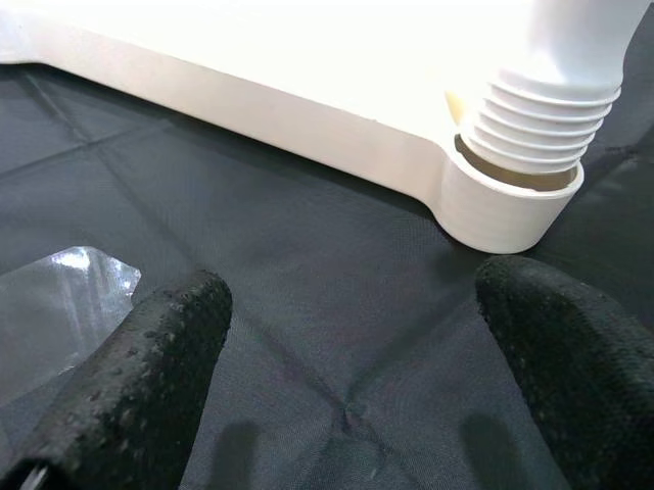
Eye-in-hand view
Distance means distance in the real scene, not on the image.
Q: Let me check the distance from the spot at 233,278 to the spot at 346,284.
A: Around 50 millimeters.
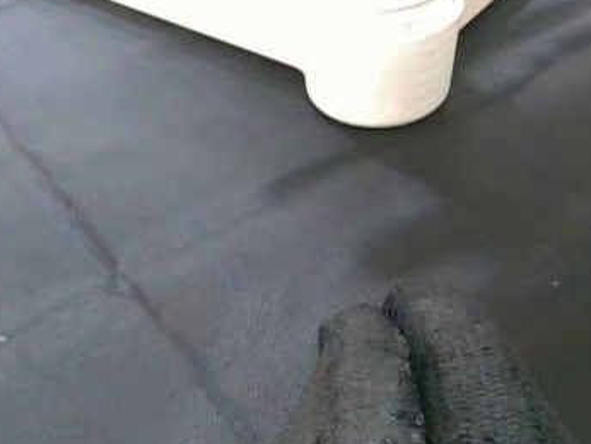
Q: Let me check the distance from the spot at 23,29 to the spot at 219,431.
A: Around 224 millimeters.
